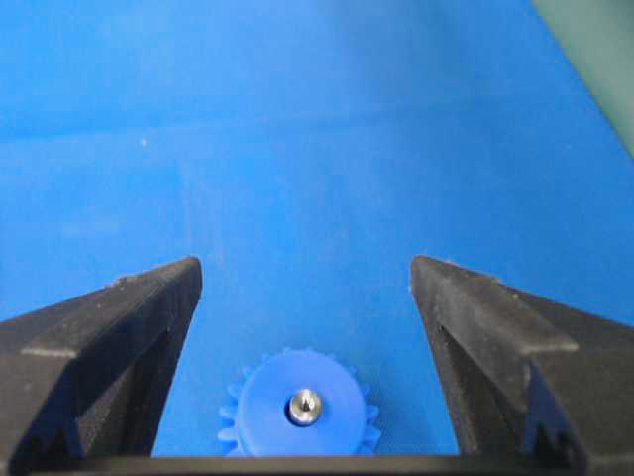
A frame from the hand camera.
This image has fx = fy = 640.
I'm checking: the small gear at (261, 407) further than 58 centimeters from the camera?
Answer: nope
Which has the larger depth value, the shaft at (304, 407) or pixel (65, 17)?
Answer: Pixel (65, 17) is farther.
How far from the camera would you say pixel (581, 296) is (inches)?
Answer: It's roughly 13 inches from the lens.
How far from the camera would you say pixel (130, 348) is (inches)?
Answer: It's about 4 inches away.
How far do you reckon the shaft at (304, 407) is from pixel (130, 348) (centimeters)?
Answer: 14 centimeters or so.
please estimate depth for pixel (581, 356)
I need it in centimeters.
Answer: About 9 centimeters from the camera.
